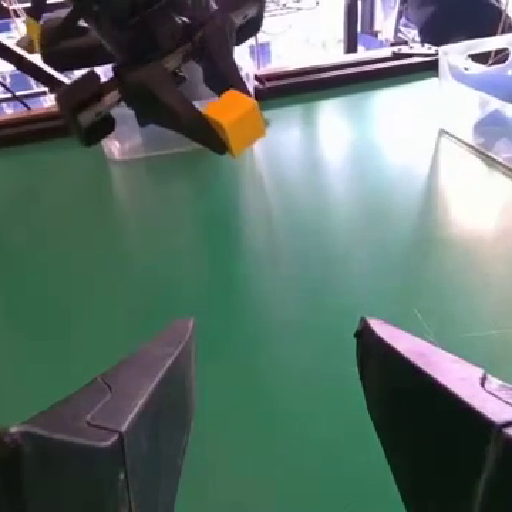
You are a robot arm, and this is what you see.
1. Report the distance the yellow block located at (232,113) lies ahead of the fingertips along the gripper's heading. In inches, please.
9.0in.
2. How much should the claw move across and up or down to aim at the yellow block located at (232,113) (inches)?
Left by 0.7in; up by 1.5in.
